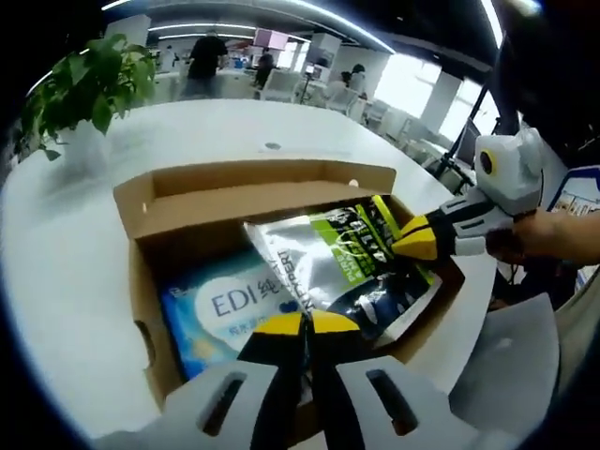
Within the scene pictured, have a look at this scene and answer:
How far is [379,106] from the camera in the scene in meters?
3.957

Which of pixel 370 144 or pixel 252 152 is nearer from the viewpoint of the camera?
pixel 252 152

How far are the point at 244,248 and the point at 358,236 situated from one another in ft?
0.350

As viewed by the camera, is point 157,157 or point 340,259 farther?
point 157,157

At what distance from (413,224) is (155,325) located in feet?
0.794

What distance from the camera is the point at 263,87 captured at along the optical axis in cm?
201.4

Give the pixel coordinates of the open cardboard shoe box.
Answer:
(234,202)

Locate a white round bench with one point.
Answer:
[66, 244]

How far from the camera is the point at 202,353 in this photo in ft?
0.361

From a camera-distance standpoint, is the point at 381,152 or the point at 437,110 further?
the point at 437,110

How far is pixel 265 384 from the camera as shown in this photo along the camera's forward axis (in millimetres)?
45

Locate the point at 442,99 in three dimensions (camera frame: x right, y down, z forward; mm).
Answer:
(3230, -2945, 3193)

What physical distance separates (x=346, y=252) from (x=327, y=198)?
7.3 cm

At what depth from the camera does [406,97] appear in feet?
12.913

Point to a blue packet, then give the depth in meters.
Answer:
(220,314), 0.134 meters

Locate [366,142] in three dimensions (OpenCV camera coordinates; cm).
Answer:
(23.9, -32.8, 73.8)

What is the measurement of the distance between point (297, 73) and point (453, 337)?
9.280 ft

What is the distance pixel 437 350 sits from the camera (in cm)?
18.8

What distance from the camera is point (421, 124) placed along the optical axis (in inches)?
149.88

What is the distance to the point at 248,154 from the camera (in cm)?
40.2
